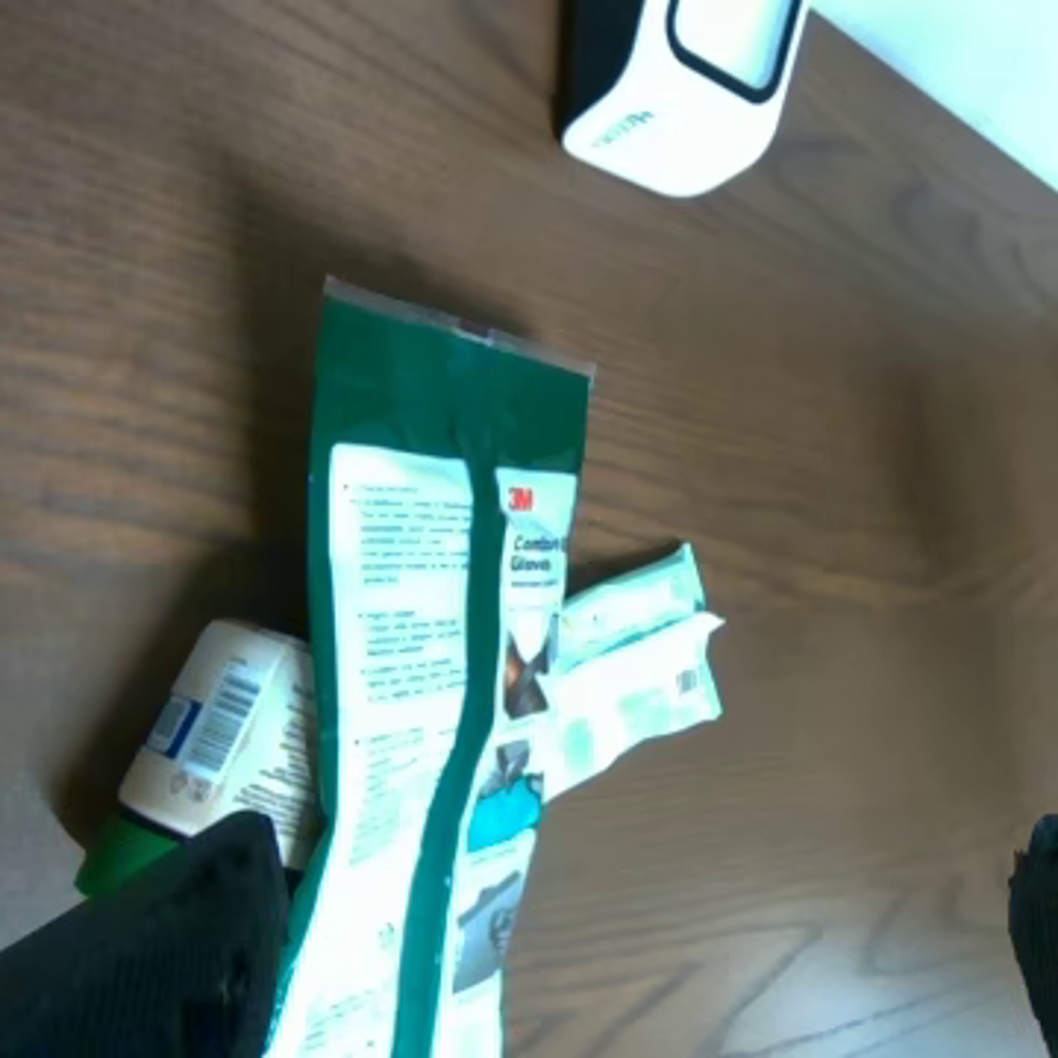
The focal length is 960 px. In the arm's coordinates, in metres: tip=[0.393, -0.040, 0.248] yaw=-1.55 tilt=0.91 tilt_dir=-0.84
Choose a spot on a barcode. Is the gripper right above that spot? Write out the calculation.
Barcode: pixel (233, 700)
Going straight down, the gripper lands at: (23, 693)
Gap right in the picture ~ 0.039 m
Gap up in the picture ~ -0.001 m
Picture right, in the arm's axes = (cos(yaw), sin(yaw)) = (cos(-1.55), sin(-1.55)) = (0.021, -1.000)
Picture up, in the arm's axes = (-sin(yaw), cos(yaw)) = (1.000, 0.021)
Move = gap right * picture right + gap up * picture up = 0.039 * (0.021, -1.000) + (-0.001) * (1.000, 0.021) = (0.000, -0.039) m
New position = tip + move = (0.393, -0.040) + (0.000, -0.039) = (0.393, -0.079) m
Length of the move = sqrt(0.000**2 + (-0.039)**2) = 0.039 m
Lined up (within 0.02 m)? 0.039 >= 0.02, so no
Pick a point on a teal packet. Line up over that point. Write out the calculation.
Teal packet: pixel (448, 401)
Going straight down, the gripper lands at: (23, 693)
Gap right in the picture ~ 0.095 m
Gap up in the picture ~ 0.090 m
Picture right, in the arm's axes = (cos(yaw), sin(yaw)) = (cos(-1.55), sin(-1.55)) = (0.021, -1.000)
Picture up, in the arm's axes = (-sin(yaw), cos(yaw)) = (1.000, 0.021)
Move = gap right * picture right + gap up * picture up = 0.095 * (0.021, -1.000) + 0.090 * (1.000, 0.021) = (0.092, -0.093) m
New position = tip + move = (0.393, -0.040) + (0.092, -0.093) = (0.485, -0.133) m
Length of the move = sqrt(0.092**2 + (-0.093)**2) = 0.131 m
Lined up before the move (within 0.02 m)? 0.131 >= 0.02, so no
